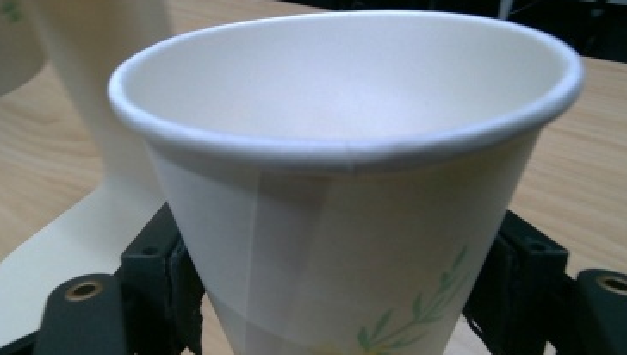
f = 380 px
How far is the surface at x=526, y=186 from where the picture was taken? Report lengths in centimetres. No need to be exact. Digits only.
Answer: 26
How far is the surface at x=126, y=228 from where the picture was taken? Report lengths in centimetres. No need to be exact. Digits only.
Answer: 22
How far is the surface at x=576, y=12 from where the picture was taken? Report lengths in centimetres. No need to be exact. Digits only.
Answer: 193
How far is the surface at x=198, y=104 from where the picture was taken? Report lengths in centimetres. No need to be exact. Digits only.
Answer: 8
How far is the surface at x=388, y=83 from where the picture was taken? Report lengths in centimetres. No need to be exact. Digits only.
Answer: 9
